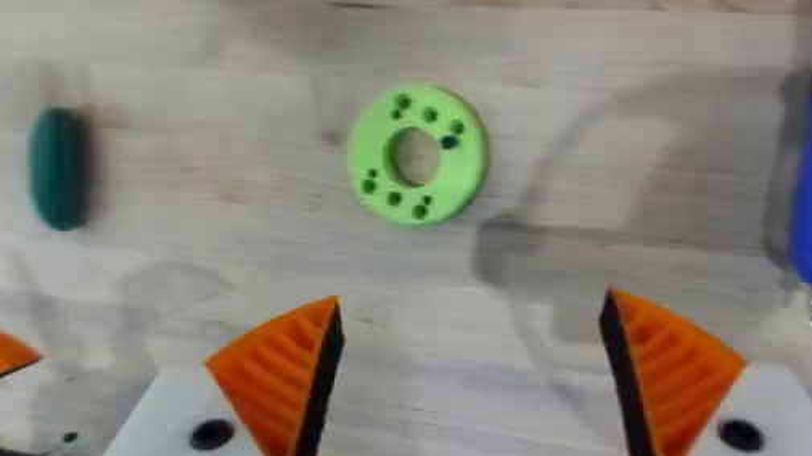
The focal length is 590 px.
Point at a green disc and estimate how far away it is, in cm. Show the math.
Position in the image: (426, 109)
Edge pixels: (417, 85), (417, 225)
Size in pixels = 225 - 85 = 140 px
Real size ~ 8.6 cm
Depth = focal length * real size / size in pixels = 590 * 8.6 / 140 = 36.2 cm
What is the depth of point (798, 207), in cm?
31.7
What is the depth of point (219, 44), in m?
0.41
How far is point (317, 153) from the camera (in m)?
0.41
